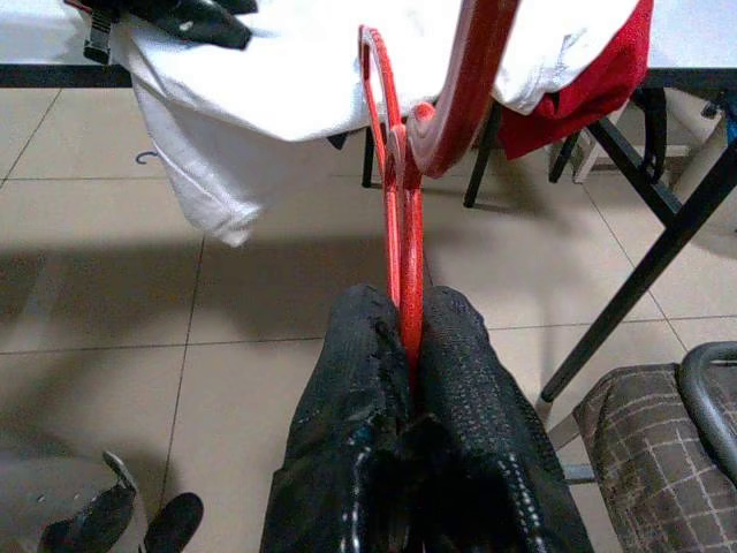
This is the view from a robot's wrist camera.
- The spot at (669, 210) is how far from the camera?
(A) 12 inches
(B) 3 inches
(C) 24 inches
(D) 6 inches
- (C) 24 inches
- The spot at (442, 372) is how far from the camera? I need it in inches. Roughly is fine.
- 3 inches
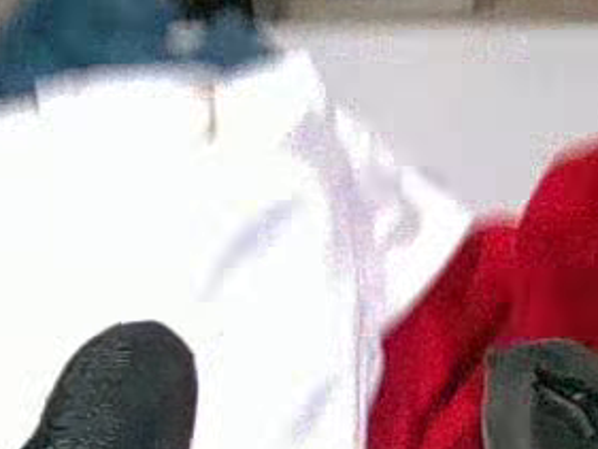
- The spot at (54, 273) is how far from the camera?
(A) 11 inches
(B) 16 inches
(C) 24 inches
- (A) 11 inches
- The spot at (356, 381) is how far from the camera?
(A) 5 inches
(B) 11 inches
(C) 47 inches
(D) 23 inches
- (B) 11 inches
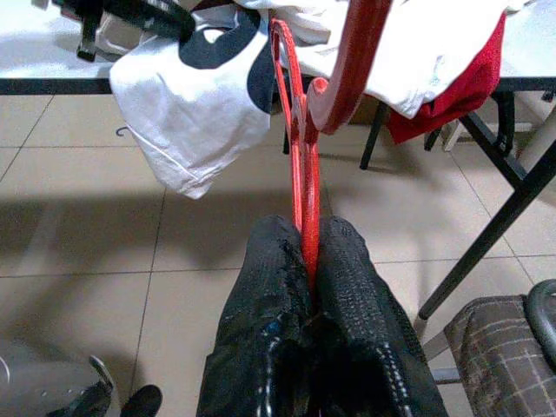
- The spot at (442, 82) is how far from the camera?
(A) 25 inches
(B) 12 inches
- (B) 12 inches
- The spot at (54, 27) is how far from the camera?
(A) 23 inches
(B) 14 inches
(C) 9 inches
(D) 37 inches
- (B) 14 inches
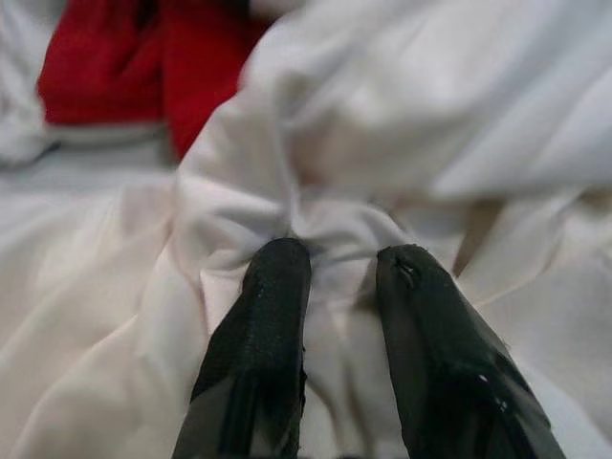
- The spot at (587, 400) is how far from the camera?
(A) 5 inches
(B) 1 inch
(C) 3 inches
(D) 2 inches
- (C) 3 inches
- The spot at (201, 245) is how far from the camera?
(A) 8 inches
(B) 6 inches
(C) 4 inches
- (C) 4 inches
